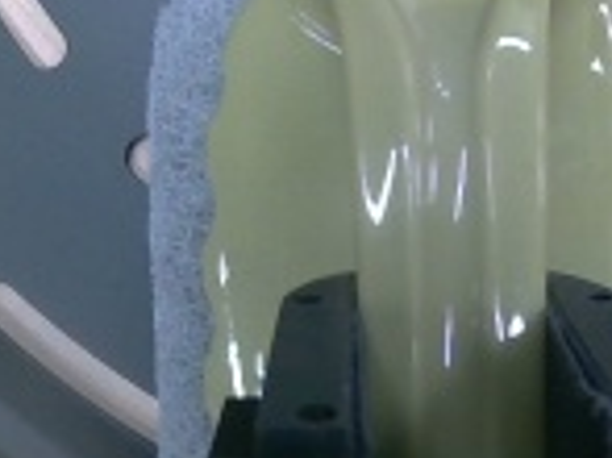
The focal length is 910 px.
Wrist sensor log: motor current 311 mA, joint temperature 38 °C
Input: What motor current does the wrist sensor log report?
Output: 311 mA
Input: What distance is the surface at [89, 168] from the camera at? I need it in centimetres. Return JSON.
Output: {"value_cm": 17.5}
Input: What's the distance between the surface at [301, 31] and the sponge seen at [422, 214]? I need it in centimetres. Return JSON.
Output: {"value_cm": 2.8}
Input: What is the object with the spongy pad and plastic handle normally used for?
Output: Scrubbing and cleaning
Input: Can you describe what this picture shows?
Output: A close-up from above shows dark gripper jaws on either side of the glossy yellow-green handle of a scrubber with a blue-grey sponge edge, over a dark grey surface with pale curved markings or slots.
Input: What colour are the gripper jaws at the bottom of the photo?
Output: Black
